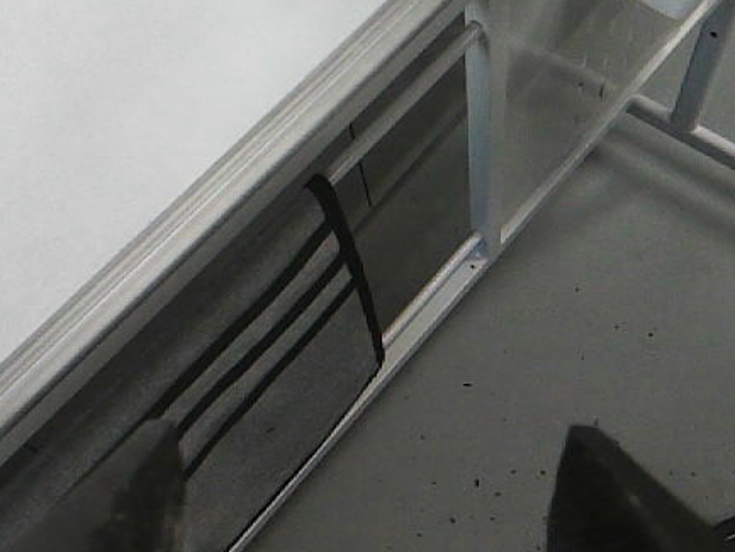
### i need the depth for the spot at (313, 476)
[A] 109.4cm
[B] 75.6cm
A

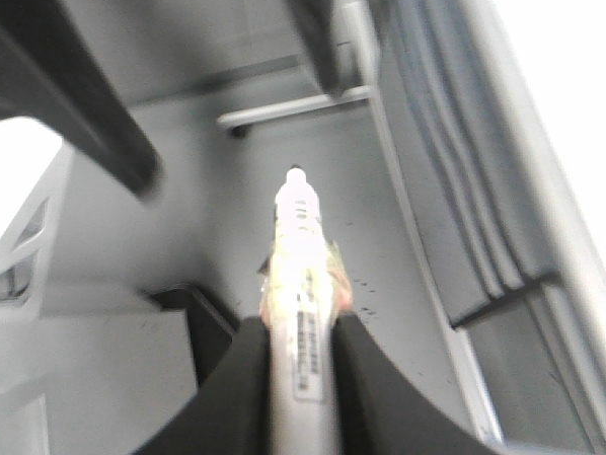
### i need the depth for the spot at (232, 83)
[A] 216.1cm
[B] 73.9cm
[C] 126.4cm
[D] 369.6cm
C

